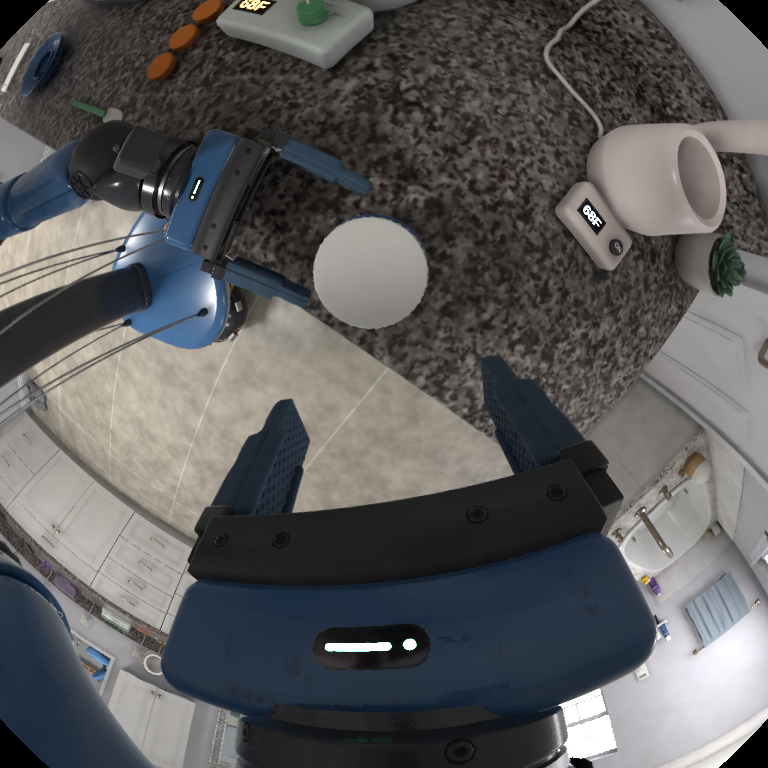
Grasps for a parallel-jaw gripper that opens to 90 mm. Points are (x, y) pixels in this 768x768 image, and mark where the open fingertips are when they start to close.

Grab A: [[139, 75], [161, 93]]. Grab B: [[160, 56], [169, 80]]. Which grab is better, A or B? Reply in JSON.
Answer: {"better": "B", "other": "slips"}

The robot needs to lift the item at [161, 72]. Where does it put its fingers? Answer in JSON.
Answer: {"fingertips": [[138, 80], [192, 56]]}

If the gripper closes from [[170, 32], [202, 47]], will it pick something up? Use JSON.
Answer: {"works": true}

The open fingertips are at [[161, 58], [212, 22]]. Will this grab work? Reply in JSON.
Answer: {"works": false, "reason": "blocked"}

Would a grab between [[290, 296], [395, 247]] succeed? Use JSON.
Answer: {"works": false, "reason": "finger_hits_object"}

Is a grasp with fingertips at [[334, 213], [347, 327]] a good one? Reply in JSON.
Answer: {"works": true}

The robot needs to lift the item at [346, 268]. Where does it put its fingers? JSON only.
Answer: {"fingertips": [[311, 250], [432, 290]]}

